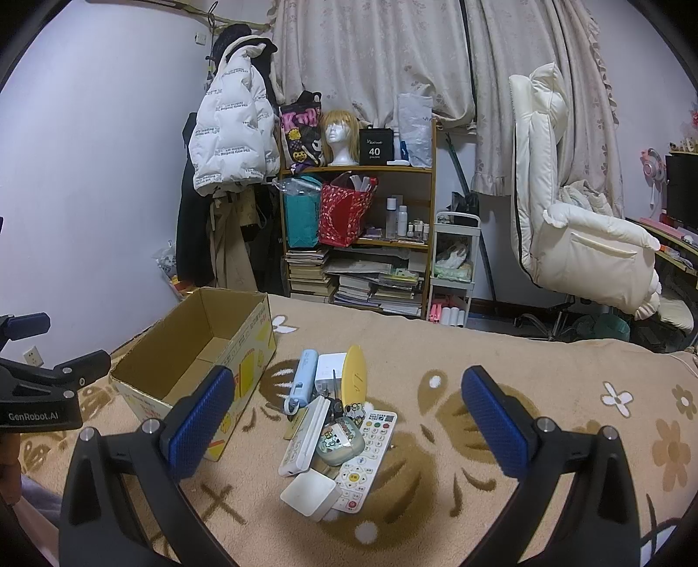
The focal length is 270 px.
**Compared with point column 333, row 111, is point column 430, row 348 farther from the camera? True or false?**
false

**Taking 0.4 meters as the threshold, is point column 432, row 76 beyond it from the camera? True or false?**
true

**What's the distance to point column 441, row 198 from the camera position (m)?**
Point column 441, row 198 appears at a camera distance of 1.241 meters.

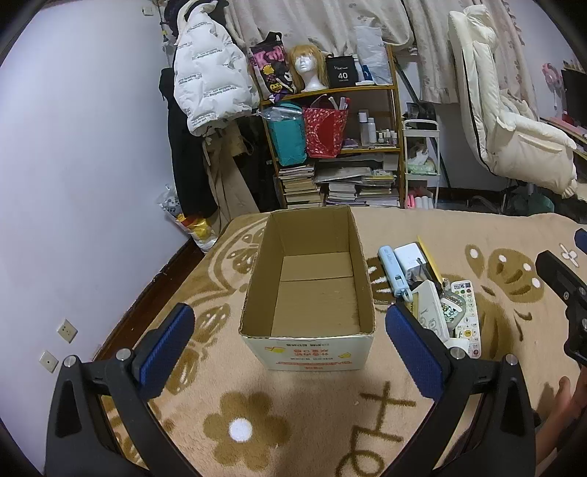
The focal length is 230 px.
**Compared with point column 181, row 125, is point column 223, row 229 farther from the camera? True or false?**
true

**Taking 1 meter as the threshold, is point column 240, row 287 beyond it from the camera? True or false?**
false

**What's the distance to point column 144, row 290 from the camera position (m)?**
Point column 144, row 290 appears at a camera distance of 1.059 meters.

